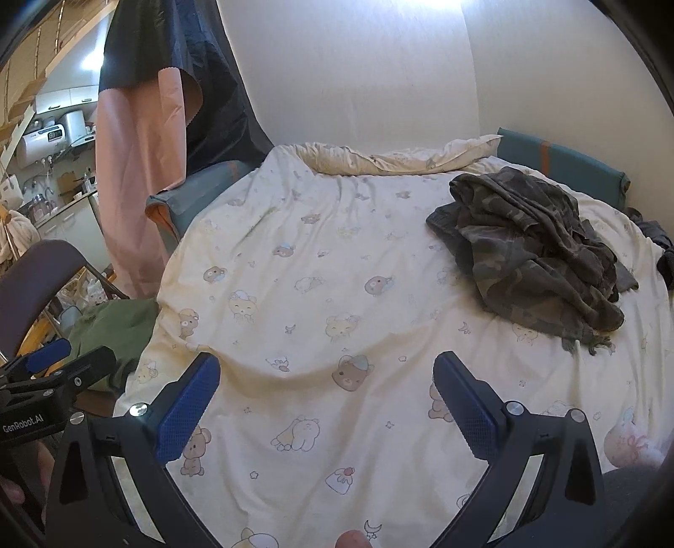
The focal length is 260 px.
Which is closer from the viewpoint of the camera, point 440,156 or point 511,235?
point 511,235

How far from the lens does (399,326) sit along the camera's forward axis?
1.181 feet

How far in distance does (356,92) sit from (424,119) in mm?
479

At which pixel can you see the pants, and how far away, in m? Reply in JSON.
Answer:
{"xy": [535, 249], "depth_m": 0.323}

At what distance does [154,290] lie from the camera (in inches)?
31.35

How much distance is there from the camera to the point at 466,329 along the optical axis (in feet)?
1.062

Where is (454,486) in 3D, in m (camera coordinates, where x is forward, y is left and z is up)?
(0.165, -0.119, -0.194)

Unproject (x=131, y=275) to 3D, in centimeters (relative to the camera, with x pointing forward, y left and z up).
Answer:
(73.1, 69.8, 1.9)

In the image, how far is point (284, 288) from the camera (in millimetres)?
472

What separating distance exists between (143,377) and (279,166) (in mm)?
942

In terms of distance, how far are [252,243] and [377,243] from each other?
0.978 feet

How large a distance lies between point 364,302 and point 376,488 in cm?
28.3

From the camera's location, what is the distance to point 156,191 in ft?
2.152

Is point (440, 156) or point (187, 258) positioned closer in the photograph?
point (187, 258)

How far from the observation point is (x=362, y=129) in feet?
4.828

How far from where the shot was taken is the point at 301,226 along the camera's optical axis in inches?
26.44

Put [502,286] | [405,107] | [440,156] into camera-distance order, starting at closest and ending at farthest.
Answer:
1. [502,286]
2. [440,156]
3. [405,107]

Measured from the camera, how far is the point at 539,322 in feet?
0.900
